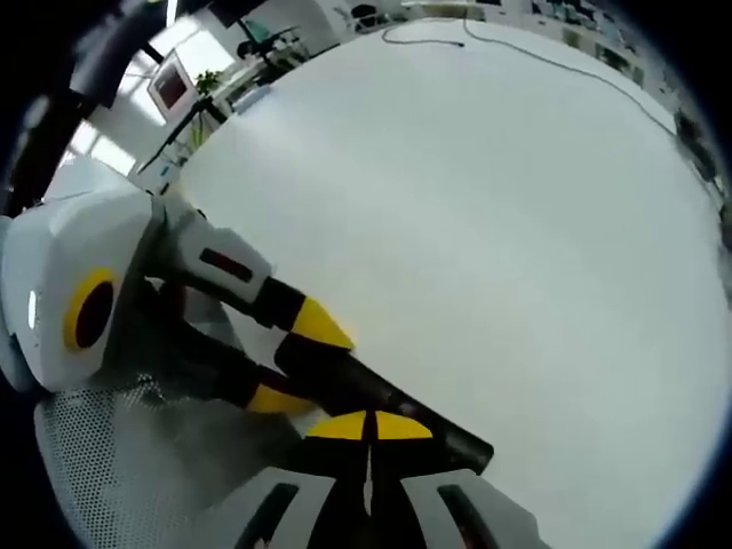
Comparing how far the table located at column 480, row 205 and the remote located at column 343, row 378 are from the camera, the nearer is the remote.
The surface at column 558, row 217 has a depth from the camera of 13.4 cm.
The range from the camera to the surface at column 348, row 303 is 17.0 cm.
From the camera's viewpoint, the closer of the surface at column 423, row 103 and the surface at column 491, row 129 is the surface at column 491, row 129.
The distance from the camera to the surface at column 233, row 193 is 27.8 cm.
